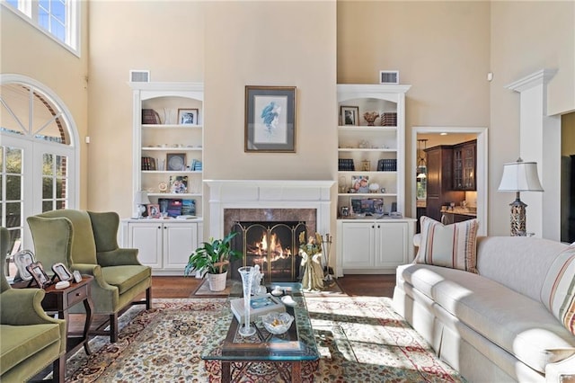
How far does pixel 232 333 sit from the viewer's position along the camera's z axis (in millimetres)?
1955

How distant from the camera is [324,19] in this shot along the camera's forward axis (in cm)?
454

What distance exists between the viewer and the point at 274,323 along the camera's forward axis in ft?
6.44

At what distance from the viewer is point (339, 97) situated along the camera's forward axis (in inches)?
193

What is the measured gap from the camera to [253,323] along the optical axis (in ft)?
6.84

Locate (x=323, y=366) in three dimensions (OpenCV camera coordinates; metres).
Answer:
(0.27, 1.27, 2.27)

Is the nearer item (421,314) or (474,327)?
(474,327)

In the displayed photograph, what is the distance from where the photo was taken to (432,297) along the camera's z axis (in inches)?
102

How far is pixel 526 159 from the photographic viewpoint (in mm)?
4547

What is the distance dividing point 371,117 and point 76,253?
4.38m

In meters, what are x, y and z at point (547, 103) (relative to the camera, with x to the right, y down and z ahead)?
(3.50, -1.18, 4.20)

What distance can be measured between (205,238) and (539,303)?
147 inches

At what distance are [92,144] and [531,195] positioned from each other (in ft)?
21.6

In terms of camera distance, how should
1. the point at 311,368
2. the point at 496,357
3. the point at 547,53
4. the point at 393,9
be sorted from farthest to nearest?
1. the point at 393,9
2. the point at 547,53
3. the point at 311,368
4. the point at 496,357

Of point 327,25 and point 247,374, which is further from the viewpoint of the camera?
point 327,25

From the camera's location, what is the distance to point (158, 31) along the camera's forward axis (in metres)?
5.03

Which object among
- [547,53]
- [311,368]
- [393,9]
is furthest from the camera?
[393,9]

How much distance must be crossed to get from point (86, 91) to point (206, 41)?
215cm

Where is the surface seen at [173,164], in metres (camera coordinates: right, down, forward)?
(-1.83, -0.44, 5.04)

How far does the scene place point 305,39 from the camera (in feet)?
14.9

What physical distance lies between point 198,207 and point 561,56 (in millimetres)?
5468

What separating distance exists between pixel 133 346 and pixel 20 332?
97 cm
